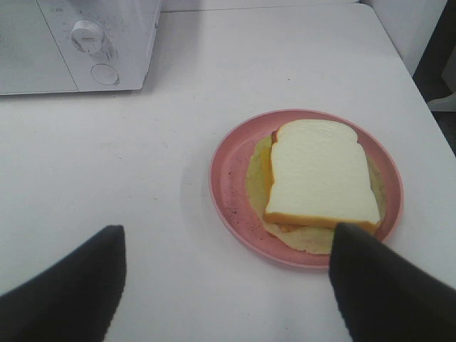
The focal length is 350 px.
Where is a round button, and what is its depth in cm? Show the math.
Location: (103, 74)
Opposite edges: (91, 74), (117, 74)
Span in the image = 117 - 91 = 26 px
Physical span ≈ 3.6 cm
Depth = focal length * physical span / span in the image = 350 * 3.6 / 26 = 48.5 cm
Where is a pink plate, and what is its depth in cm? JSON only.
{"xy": [235, 149], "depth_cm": 44.3}
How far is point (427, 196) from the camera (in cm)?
40.9
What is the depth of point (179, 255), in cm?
37.1
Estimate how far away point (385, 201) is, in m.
0.391
